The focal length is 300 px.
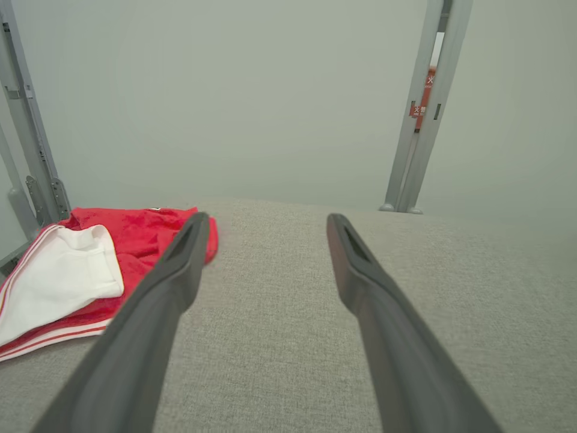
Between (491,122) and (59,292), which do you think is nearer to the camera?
(59,292)

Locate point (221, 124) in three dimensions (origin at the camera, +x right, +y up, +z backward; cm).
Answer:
(-16.7, 23.1, -71.7)

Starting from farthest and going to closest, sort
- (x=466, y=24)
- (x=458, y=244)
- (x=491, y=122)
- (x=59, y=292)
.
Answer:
(x=491, y=122) → (x=466, y=24) → (x=458, y=244) → (x=59, y=292)

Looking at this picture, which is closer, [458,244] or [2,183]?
[458,244]

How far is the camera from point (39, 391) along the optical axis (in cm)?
20.0

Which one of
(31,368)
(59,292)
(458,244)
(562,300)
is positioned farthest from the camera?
(458,244)

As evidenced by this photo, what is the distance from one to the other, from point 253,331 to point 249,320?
0.011 metres

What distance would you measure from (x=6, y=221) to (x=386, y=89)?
1.012 m

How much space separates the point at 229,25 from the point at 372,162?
17.94 inches

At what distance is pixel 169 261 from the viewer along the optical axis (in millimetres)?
79

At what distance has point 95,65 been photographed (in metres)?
0.660

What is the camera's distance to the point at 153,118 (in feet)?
2.356

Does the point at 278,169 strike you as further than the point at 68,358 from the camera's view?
Yes

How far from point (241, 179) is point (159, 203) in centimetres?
26.2

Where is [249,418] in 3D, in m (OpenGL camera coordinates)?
(-0.027, -0.139, -0.201)

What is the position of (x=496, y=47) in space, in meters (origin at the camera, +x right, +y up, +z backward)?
(0.417, 0.339, -0.600)

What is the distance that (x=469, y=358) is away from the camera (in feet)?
0.825

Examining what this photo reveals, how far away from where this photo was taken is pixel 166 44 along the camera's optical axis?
63.5 cm

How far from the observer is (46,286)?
0.822ft

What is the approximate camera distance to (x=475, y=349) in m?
0.258

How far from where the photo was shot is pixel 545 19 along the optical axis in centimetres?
56.9

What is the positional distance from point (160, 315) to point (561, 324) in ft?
1.203

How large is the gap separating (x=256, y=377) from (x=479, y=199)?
29.19 inches
